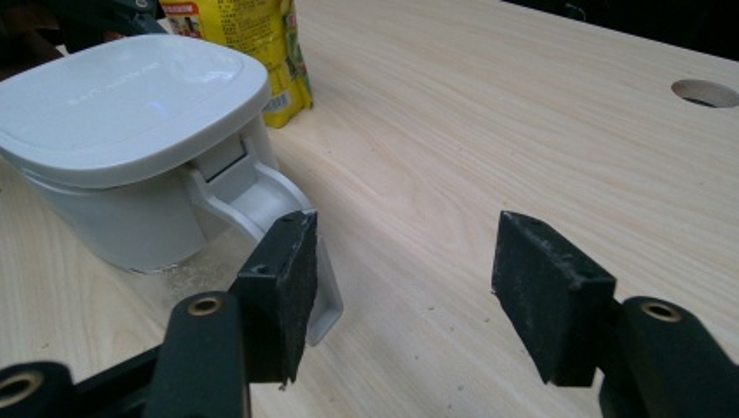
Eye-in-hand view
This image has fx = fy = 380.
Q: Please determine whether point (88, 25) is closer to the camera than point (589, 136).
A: yes
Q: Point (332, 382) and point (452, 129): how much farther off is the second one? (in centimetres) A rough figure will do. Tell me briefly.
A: Something like 13cm.
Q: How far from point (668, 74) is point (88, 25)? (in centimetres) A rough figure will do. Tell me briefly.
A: It comes to 44cm.
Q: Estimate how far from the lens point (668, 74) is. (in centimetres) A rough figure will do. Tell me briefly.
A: That's 35cm.
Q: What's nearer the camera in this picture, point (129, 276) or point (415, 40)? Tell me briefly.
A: Point (129, 276).
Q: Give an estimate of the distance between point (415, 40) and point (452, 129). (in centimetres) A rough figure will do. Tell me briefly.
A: Approximately 18cm.
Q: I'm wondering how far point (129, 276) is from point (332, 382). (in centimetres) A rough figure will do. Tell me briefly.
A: 13cm or so.
